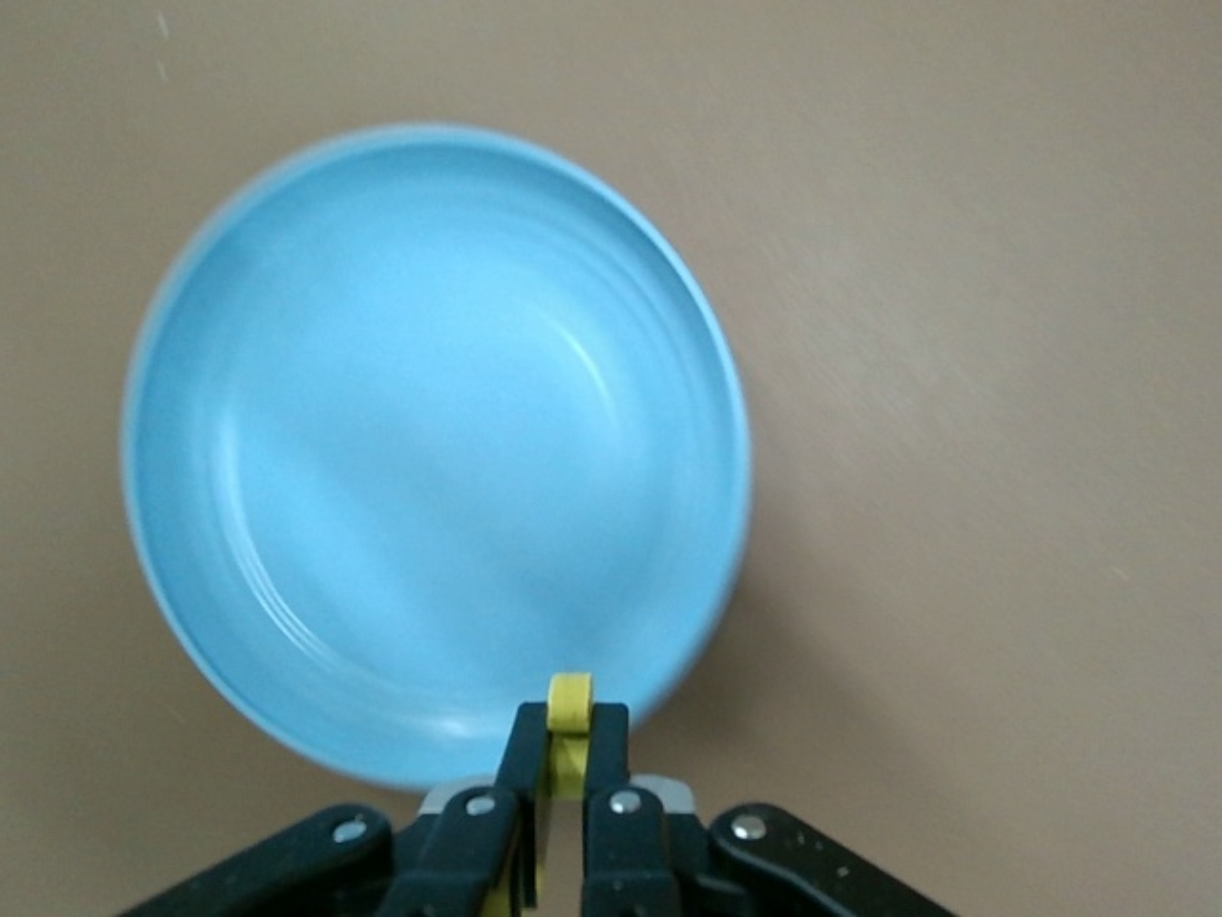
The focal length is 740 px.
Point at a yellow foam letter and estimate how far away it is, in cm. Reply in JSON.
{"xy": [568, 705], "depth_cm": 15.1}
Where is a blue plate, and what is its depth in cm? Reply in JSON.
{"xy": [436, 449], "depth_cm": 24.0}
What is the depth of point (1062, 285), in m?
0.212
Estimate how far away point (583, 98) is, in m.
0.231
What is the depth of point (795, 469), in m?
0.227
